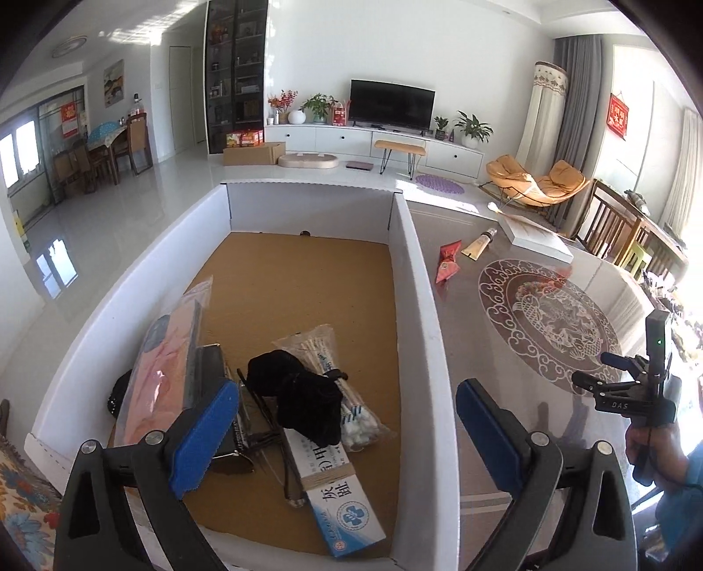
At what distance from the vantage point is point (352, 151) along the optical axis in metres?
2.597

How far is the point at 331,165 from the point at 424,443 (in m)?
2.751

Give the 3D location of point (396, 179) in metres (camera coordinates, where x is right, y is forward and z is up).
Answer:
(0.487, 2.332, 1.176)

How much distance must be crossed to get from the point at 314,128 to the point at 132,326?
9.711ft

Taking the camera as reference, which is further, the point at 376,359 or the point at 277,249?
the point at 277,249

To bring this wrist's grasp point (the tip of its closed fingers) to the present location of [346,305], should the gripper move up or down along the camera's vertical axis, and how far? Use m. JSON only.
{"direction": "up", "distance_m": 0.034}

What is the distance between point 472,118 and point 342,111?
1.424 metres

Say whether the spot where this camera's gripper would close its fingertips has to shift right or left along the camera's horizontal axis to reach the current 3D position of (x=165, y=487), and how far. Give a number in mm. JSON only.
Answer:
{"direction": "left", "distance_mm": 43}

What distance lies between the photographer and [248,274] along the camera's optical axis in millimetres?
386

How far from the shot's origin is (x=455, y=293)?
1.295ft

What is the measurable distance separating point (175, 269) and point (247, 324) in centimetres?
13.0

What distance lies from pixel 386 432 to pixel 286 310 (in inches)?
7.56

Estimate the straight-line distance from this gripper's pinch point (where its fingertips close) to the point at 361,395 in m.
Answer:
0.144

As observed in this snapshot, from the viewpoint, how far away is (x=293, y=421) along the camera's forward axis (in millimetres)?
192

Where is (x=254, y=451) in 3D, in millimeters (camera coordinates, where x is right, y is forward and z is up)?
(-81, 208, -132)

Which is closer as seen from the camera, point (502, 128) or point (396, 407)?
point (396, 407)

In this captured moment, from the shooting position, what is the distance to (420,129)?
7.959 feet

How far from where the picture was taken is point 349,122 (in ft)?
8.217

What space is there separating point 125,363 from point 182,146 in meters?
4.909

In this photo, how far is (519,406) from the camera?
0.256 meters

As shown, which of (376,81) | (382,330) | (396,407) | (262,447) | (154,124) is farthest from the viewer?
(154,124)

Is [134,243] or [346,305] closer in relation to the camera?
[346,305]

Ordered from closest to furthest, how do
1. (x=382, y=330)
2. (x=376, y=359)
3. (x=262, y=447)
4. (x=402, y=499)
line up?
(x=402, y=499)
(x=262, y=447)
(x=376, y=359)
(x=382, y=330)

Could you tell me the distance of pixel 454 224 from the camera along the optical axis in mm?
577

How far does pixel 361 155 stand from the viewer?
102.85 inches

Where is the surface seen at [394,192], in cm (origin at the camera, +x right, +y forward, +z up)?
(8.1, 40.5, 18.1)

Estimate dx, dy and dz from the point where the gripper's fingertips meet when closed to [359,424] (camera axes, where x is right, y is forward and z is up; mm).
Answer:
(13, 82, -67)
